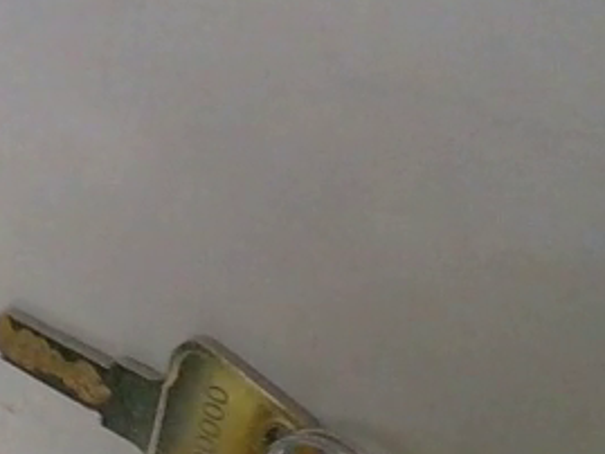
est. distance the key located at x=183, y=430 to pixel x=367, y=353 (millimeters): 27
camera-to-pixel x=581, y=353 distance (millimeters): 84
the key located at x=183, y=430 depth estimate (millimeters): 107
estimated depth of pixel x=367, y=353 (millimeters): 95
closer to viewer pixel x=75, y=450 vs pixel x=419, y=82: pixel x=419, y=82
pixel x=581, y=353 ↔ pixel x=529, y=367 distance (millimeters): 5
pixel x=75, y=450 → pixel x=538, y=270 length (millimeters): 69
